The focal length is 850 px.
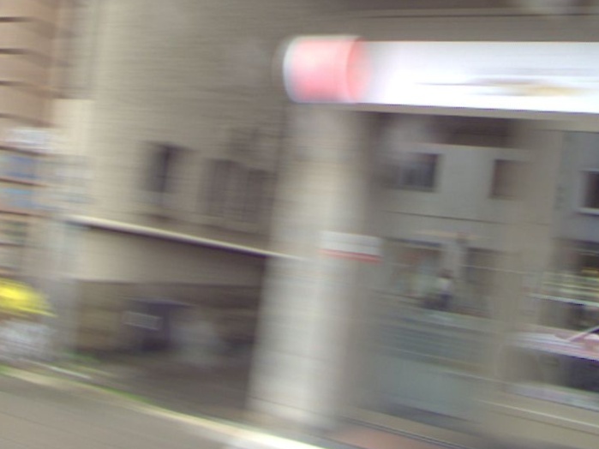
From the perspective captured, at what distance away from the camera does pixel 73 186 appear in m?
8.25

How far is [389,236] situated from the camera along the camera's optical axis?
697 cm

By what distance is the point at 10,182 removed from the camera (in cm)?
787

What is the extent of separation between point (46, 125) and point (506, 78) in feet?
14.7

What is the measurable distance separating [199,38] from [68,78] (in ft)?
7.39

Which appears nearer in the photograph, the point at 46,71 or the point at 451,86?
the point at 451,86

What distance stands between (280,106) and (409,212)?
4720 millimetres

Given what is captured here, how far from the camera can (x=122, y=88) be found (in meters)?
9.18

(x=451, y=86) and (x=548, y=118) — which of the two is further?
(x=451, y=86)

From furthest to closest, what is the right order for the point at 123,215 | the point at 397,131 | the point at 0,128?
the point at 123,215, the point at 0,128, the point at 397,131

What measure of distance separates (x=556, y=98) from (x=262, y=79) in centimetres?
633

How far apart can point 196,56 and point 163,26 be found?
732 millimetres

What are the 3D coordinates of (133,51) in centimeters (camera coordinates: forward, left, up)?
(921, 183, 182)

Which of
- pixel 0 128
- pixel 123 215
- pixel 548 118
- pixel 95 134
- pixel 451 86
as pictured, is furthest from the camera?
pixel 123 215

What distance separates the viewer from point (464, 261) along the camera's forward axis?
29.0 feet

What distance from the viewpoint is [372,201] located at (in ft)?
23.1

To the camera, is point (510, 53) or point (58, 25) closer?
point (510, 53)

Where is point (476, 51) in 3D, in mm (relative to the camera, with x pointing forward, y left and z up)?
(6176, -1267, 1194)

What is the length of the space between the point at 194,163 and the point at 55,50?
268 cm

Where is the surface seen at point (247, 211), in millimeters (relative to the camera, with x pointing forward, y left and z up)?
(11946, 749, 180)

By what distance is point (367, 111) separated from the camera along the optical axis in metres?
6.49

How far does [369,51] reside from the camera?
21.4ft

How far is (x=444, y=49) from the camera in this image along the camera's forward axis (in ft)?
20.6
